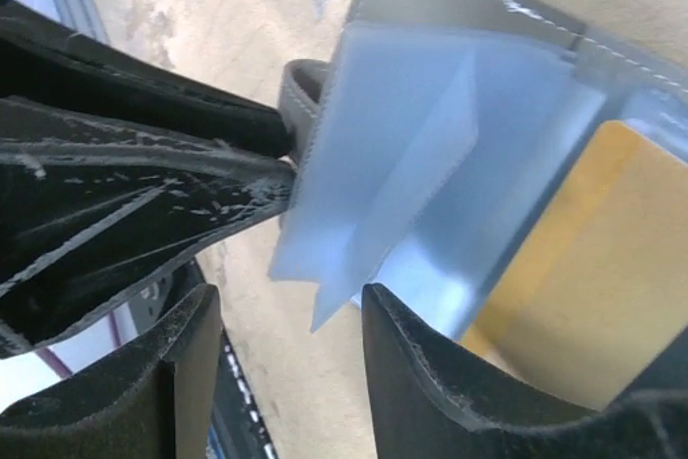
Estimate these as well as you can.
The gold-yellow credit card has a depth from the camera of eleven centimetres.
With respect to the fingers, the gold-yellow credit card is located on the right.
